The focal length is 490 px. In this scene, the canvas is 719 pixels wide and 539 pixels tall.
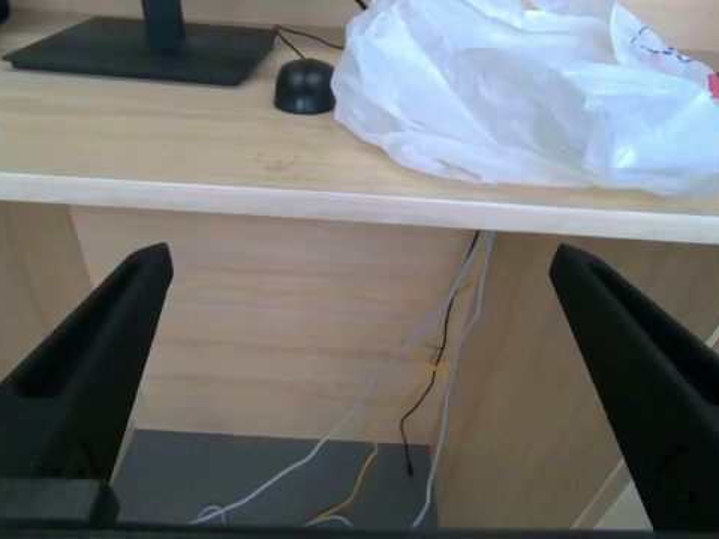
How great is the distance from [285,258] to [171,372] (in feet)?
1.29

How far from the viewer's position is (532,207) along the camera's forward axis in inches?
12.33

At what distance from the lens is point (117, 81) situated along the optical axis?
0.44 metres

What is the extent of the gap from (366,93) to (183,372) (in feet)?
2.78

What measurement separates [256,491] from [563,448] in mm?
708

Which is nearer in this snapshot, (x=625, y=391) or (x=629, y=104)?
(x=625, y=391)

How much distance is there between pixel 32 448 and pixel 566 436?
0.63 m

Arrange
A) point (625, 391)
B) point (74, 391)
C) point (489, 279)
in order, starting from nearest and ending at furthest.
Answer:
point (74, 391), point (625, 391), point (489, 279)

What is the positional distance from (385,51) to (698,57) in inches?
22.15

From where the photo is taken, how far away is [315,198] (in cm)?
31.2

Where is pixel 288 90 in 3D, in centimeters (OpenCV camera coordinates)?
(-6.1, -14.9, 40.6)

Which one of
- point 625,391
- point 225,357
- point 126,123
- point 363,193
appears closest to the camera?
point 625,391

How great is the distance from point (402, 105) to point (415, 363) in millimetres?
748

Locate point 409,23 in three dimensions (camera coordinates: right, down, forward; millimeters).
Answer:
(34, -172, 345)

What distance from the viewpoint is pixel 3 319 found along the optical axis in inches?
26.01

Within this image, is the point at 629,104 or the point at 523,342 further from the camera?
the point at 523,342

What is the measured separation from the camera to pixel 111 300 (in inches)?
3.96

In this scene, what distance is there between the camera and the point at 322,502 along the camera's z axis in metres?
1.05

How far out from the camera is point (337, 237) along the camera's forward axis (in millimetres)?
847

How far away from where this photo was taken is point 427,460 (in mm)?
1129

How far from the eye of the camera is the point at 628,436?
0.10 m

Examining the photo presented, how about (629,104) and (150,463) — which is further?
(150,463)

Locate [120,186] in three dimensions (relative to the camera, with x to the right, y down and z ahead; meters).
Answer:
(-0.154, -0.053, 0.305)
